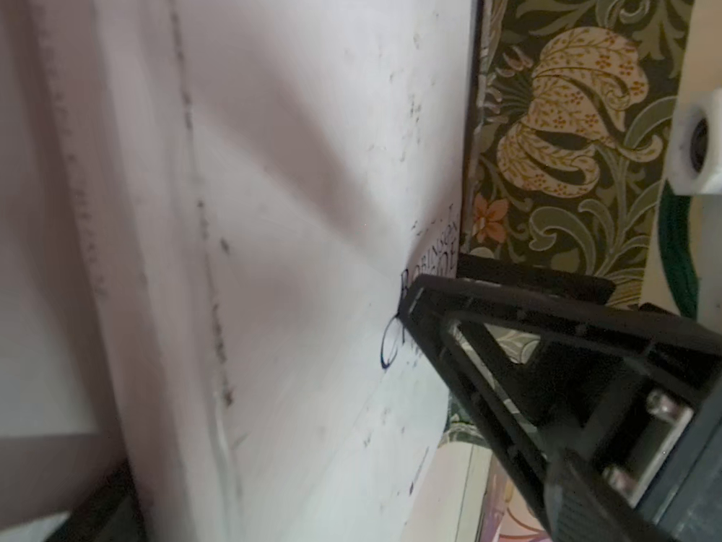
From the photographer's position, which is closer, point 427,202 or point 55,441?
point 55,441

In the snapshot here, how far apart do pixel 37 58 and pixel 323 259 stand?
2.73 inches

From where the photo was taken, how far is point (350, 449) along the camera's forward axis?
156mm

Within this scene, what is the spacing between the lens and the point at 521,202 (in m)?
0.24

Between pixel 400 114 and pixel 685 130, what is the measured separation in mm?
114

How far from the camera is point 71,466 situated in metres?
0.08

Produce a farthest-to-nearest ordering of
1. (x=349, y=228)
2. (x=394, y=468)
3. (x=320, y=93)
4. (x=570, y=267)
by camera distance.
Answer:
1. (x=570, y=267)
2. (x=394, y=468)
3. (x=349, y=228)
4. (x=320, y=93)

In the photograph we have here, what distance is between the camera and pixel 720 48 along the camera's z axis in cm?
18.2

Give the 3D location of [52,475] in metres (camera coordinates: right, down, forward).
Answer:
(-0.049, 0.030, 0.080)

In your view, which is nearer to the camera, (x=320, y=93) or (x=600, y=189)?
(x=320, y=93)

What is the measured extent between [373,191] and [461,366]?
62 millimetres

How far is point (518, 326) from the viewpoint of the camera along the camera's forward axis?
0.15 metres

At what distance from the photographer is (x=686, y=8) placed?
183 mm

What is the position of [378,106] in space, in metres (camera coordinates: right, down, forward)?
(0.005, -0.041, 0.125)

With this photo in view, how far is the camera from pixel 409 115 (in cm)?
14.9

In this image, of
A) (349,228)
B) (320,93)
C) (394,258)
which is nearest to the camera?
(320,93)

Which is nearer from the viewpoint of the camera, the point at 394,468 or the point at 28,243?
the point at 28,243

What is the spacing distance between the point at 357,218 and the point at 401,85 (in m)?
0.04

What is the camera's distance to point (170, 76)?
2.63 inches

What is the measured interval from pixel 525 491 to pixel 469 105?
16.4cm

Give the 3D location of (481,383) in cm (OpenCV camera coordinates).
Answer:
(3.7, 3.2, 15.8)

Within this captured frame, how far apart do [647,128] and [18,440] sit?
0.23 metres

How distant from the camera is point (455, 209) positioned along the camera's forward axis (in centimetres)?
23.1
